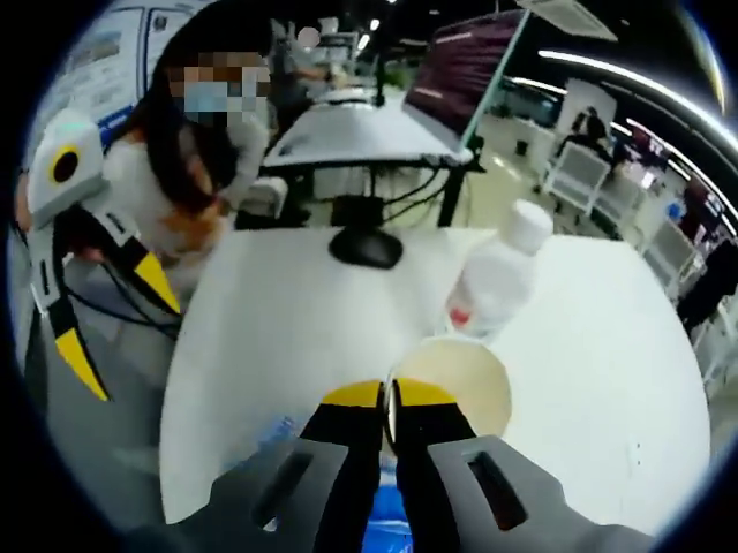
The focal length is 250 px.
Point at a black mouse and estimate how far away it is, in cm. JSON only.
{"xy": [366, 249], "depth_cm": 31.9}
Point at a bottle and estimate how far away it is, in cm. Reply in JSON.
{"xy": [499, 277], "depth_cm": 15.1}
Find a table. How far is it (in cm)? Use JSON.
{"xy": [260, 300], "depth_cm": 27.0}
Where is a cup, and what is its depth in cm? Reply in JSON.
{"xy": [474, 385], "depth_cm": 11.3}
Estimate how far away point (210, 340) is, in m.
0.22
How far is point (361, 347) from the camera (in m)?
0.24
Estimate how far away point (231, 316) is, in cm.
24.8
